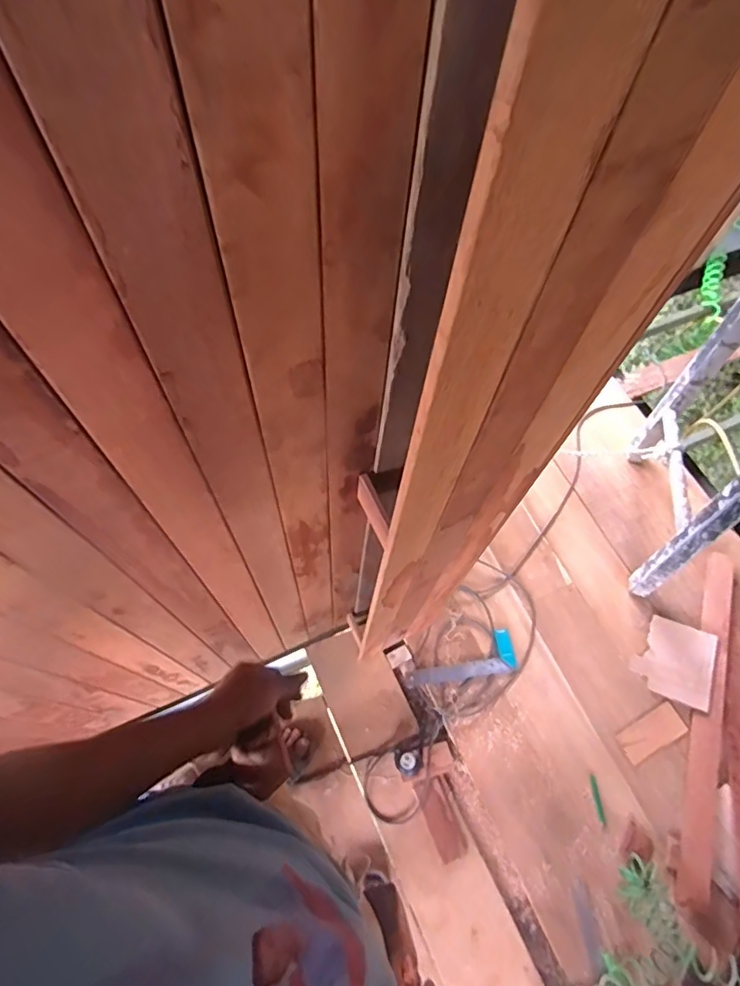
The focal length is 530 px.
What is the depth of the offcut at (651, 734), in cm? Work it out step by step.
Endpoints: (623, 752), (679, 715)
Actual span ~ 17.8 cm
Span in the image = sqrt((679 - 623)**2 + (752 - 715)**2) = 67 px
Depth = focal length * actual span / span in the image = 530 * 17.8 / 67 = 140.8 cm
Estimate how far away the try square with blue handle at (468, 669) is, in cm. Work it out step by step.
Endpoints: (407, 679), (515, 652)
Actual span ~ 30.2 cm
Span in the image = sqrt((515 - 407)**2 + (679 - 652)**2) = 111 px
Depth = focal length * actual span / span in the image = 530 * 30.2 / 111 = 144.2 cm
